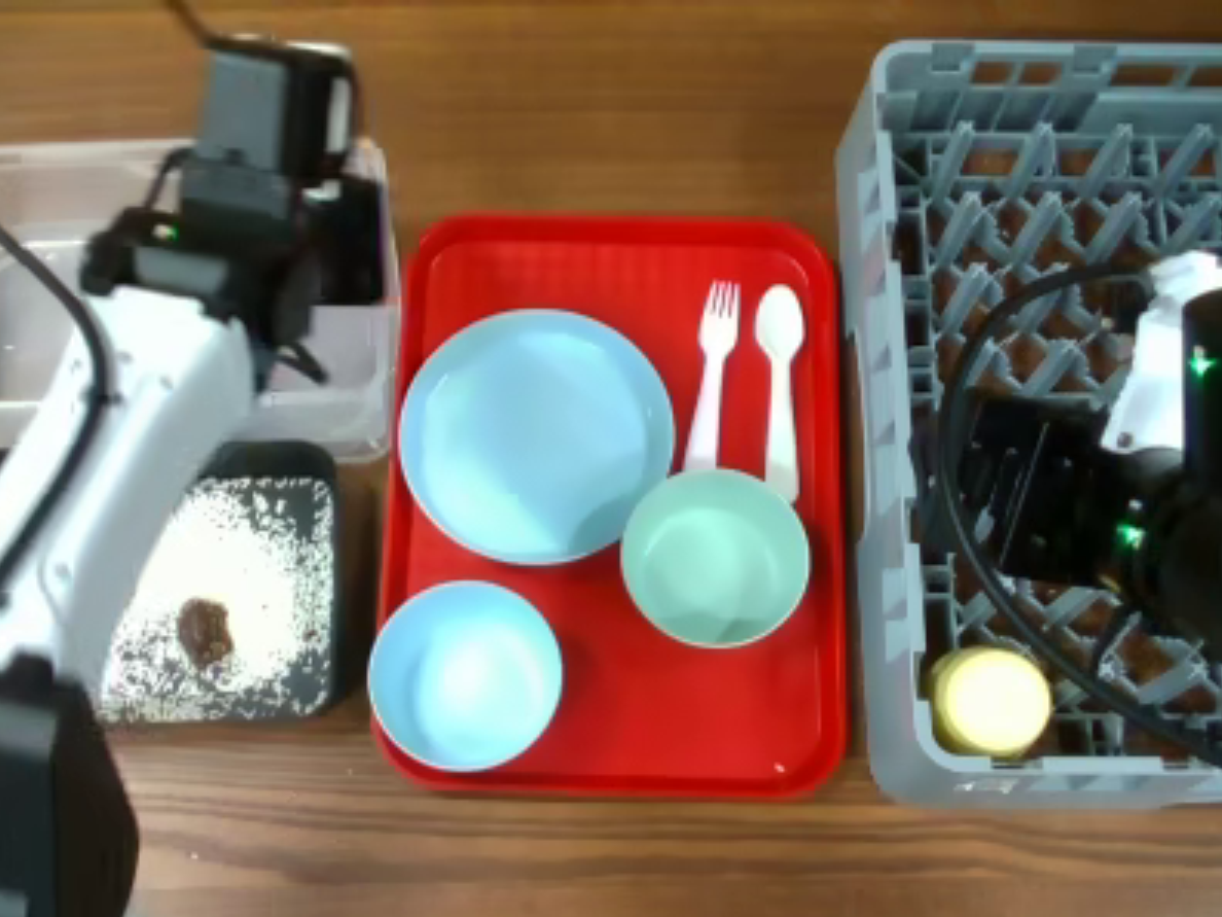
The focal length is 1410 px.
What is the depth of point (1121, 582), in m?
0.525
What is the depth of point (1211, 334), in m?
0.437
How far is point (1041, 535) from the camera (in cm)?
54.9
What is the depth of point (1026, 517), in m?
0.545
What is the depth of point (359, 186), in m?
0.731
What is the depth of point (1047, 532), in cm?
54.9
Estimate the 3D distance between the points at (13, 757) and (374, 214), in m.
0.397
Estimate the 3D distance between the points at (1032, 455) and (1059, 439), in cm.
1.2
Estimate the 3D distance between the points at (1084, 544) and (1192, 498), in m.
0.053
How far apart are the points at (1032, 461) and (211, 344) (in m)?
0.317
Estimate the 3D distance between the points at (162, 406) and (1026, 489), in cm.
32.7
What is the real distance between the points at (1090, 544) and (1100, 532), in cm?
0.9
